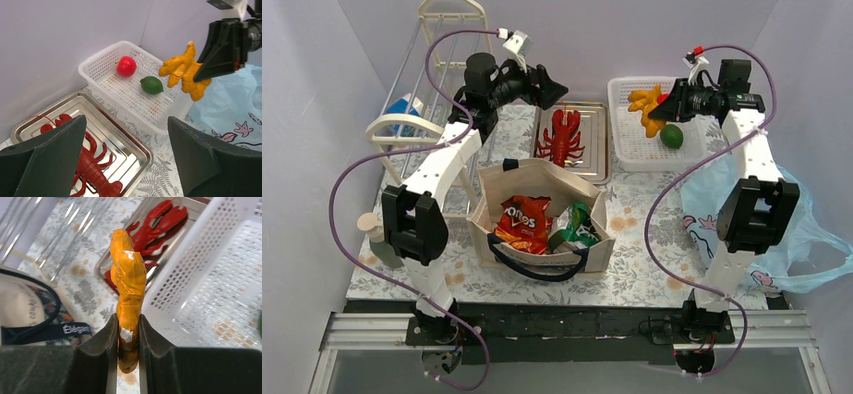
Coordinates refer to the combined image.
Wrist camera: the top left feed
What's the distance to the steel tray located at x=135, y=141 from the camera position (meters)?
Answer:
0.497m or so.
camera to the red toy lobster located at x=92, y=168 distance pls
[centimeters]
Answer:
39.0cm, roughly.
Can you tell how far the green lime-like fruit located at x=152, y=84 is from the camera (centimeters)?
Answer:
That's 58.8cm.
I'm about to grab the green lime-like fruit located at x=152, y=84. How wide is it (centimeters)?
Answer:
Approximately 7.6cm.
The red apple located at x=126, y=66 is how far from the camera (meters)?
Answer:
Estimated at 0.597m.
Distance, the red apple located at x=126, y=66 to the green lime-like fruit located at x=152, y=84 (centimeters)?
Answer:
I'd say 11.8cm.
